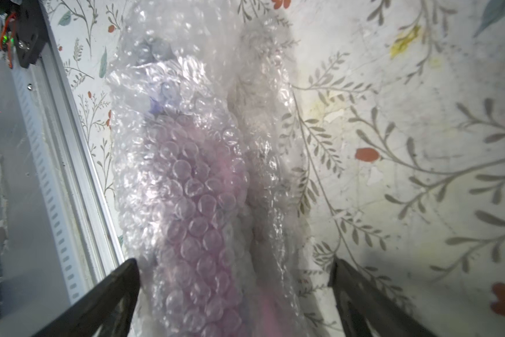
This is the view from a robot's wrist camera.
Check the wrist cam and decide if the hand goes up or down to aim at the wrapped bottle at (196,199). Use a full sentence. Judging by the wrist camera, the tool tip reaches alignment with the wrapped bottle at (196,199) by moving up.
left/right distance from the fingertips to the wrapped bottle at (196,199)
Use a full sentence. Laterally, the wrapped bottle at (196,199) lies away from the gripper tips by 0.8 inches to the left.
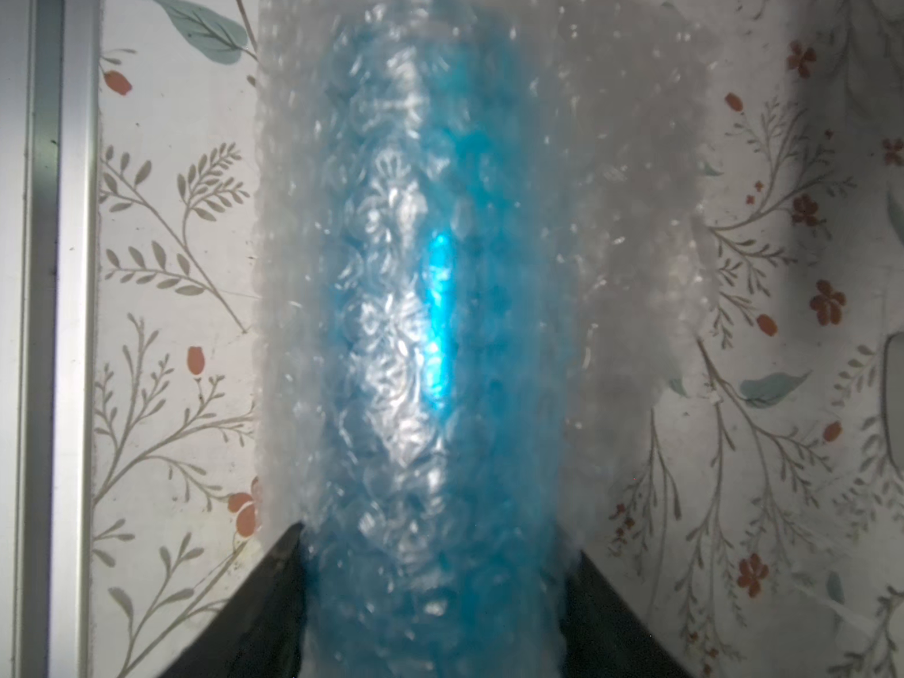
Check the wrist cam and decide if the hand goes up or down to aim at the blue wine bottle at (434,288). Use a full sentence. Judging by the wrist camera, the tool tip reaches alignment with the blue wine bottle at (434,288) by moving up.
